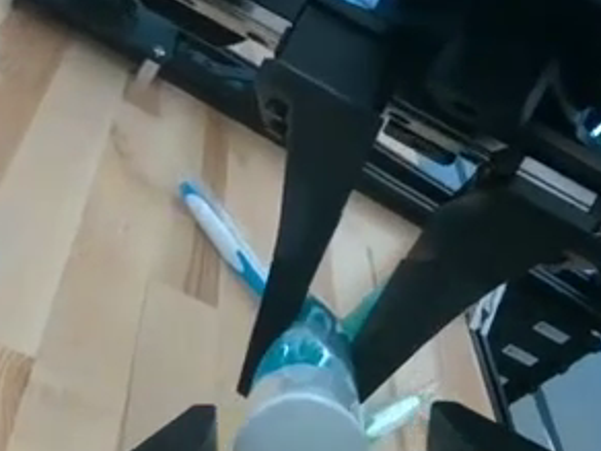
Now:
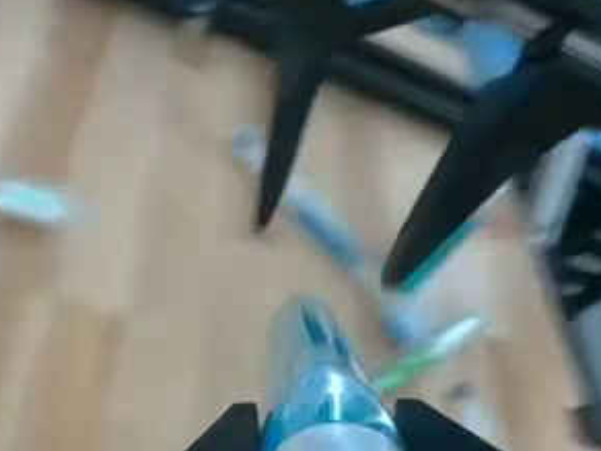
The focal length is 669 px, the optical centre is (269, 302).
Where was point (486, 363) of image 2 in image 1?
[420, 447]
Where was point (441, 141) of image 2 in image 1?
[387, 216]
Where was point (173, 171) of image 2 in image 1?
[110, 210]
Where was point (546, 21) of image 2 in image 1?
moved
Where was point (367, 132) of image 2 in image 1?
hidden
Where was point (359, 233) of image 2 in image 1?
hidden
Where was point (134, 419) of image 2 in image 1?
out of view
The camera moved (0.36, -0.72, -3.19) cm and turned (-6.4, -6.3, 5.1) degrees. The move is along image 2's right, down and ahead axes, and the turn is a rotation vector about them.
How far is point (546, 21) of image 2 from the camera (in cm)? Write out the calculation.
In image 1: it moved, so can't triangulate
Estimated depth ≈ 18.0 cm
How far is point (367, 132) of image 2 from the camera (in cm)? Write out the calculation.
In image 1: hidden, so can't triangulate
Estimated depth ≈ 54.0 cm
